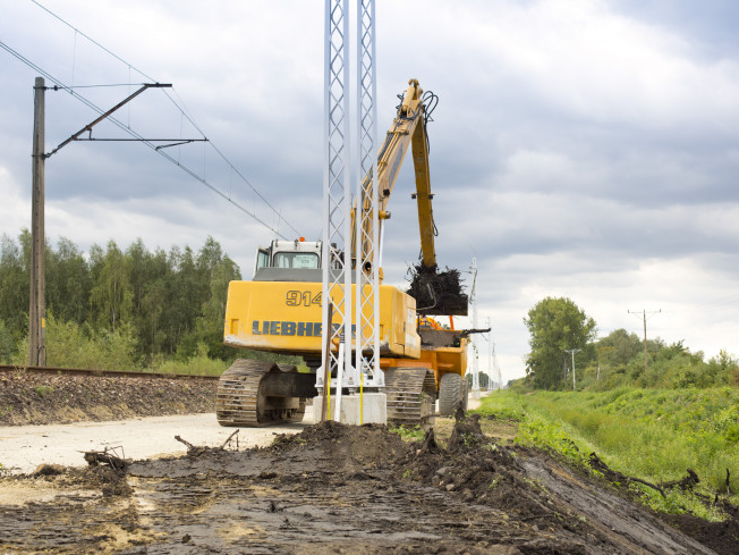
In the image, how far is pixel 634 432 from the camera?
21571mm

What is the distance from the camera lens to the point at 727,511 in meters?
11.8

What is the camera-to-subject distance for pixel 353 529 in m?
4.44

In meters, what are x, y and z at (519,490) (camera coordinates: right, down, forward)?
(1.11, 1.58, 5.56)

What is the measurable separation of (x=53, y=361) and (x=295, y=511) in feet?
79.9

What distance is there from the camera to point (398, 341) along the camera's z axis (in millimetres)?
13384

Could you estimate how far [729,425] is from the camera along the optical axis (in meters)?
21.9

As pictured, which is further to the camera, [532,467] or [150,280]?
[150,280]

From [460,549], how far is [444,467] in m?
2.65

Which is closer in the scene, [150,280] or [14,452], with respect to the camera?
[14,452]

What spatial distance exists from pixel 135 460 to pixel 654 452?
1326 cm

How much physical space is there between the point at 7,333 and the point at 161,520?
45.3m

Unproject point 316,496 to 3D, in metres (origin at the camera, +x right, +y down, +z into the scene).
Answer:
(-0.40, 1.64, 5.60)

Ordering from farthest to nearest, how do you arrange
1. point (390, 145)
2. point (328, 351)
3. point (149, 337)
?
point (149, 337) > point (390, 145) > point (328, 351)

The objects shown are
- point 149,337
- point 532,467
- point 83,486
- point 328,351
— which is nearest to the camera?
point 83,486

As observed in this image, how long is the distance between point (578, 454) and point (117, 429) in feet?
25.4

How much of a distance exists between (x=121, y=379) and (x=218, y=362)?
56.7ft

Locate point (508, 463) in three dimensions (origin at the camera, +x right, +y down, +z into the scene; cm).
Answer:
(129, 174, 702)

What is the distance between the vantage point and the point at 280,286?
42.9ft

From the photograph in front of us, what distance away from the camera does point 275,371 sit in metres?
14.0

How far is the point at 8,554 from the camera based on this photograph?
3.66 m

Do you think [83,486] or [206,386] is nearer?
[83,486]

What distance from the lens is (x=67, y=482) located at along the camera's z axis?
5.80 meters
